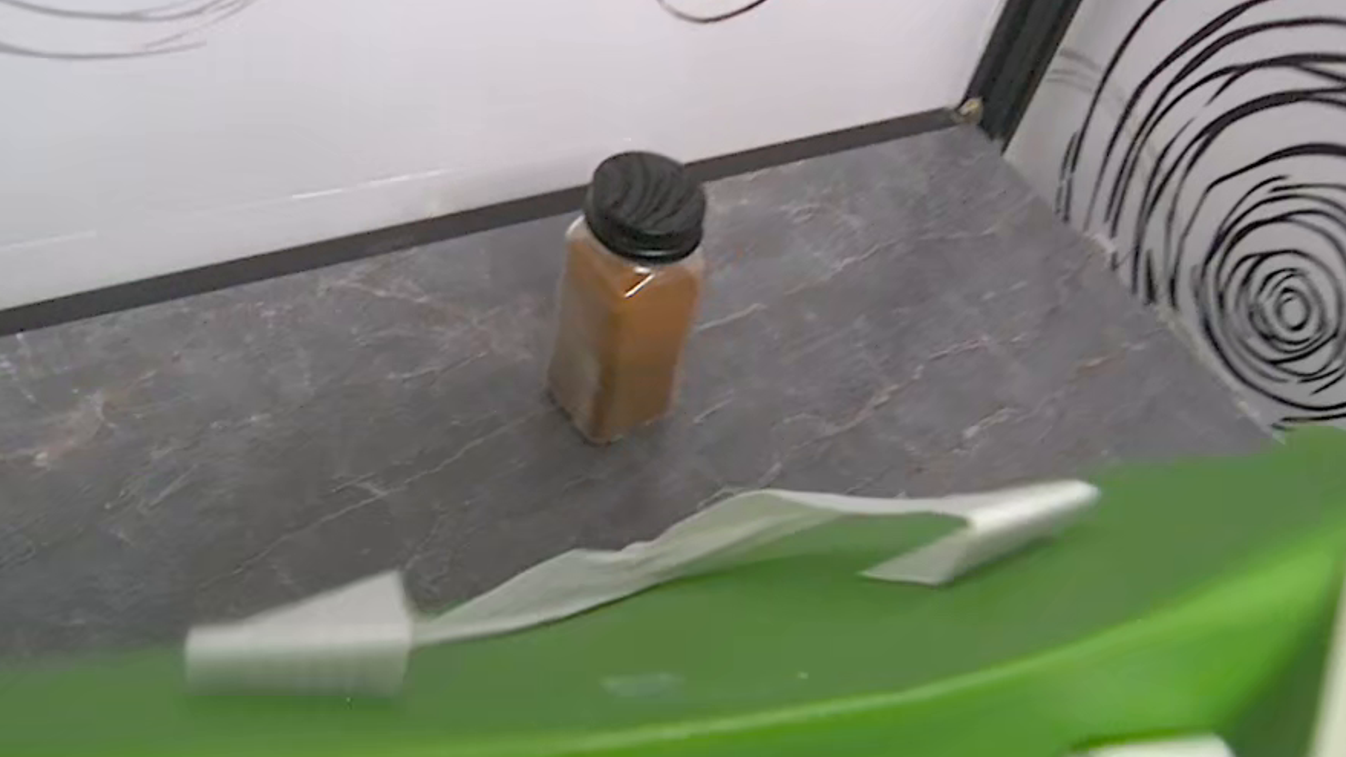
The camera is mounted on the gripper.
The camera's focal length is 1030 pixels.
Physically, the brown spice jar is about 11 centimeters in length.
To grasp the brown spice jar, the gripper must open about 5 centimeters.
